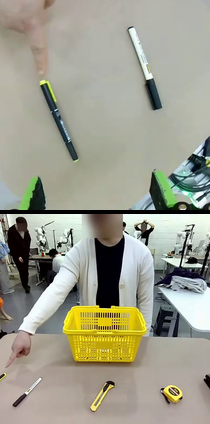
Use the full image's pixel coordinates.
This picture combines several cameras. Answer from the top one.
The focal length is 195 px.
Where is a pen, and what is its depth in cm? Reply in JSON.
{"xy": [58, 120], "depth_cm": 28.6}
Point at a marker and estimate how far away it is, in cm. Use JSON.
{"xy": [144, 68], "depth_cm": 29.0}
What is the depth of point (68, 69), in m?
0.286
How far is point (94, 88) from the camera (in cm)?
29.5
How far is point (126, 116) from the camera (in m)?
0.306
